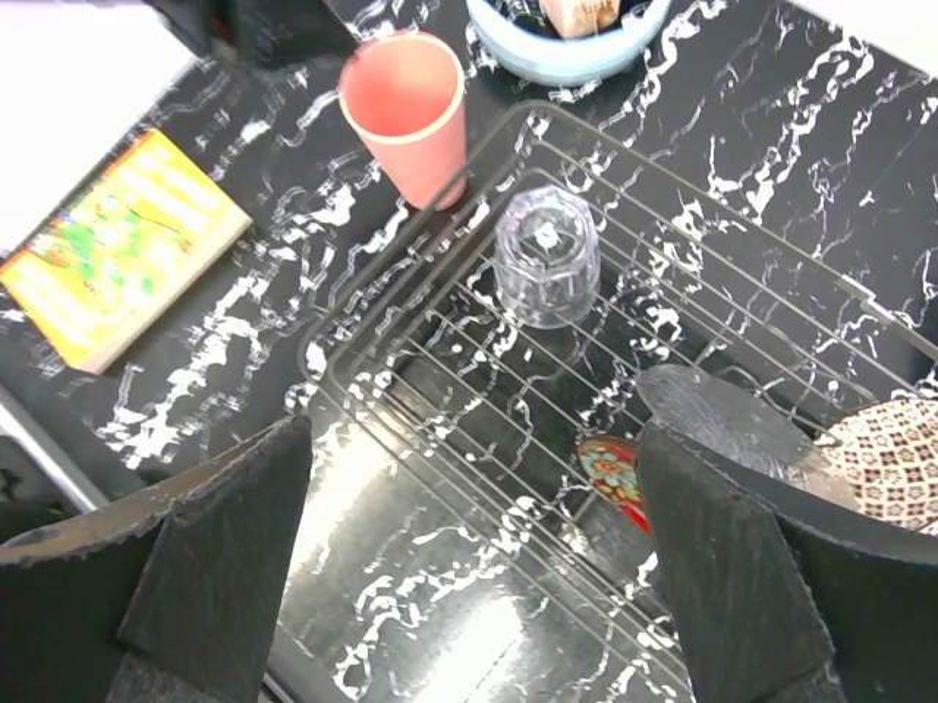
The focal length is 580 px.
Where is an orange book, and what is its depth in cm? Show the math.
Location: (103, 270)
Edge pixels: (42, 328), (203, 173)
Size in pixels = sqrt((203 - 42)^2 + (328 - 173)^2) = 223 px
Physical size ≈ 19.7 cm
Distance = focal length * physical size / size in pixels = 580 * 19.7 / 223 = 51.2 cm
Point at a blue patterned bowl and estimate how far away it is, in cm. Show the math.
Location: (538, 57)
Edge pixels: (482, 43), (648, 43)
Size in pixels = 648 - 482 = 166 px
Physical size ≈ 14.5 cm
Distance = focal length * physical size / size in pixels = 580 * 14.5 / 166 = 50.7 cm
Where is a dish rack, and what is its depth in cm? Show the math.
Location: (484, 403)
Edge pixels: (481, 538), (732, 209)
Size in pixels = sqrt((732 - 481)^2 + (538 - 209)^2) = 414 px
Physical size ≈ 34.1 cm
Distance = focal length * physical size / size in pixels = 580 * 34.1 / 414 = 47.8 cm
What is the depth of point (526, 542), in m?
0.443
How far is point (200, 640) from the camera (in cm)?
9.0
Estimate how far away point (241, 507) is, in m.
0.105
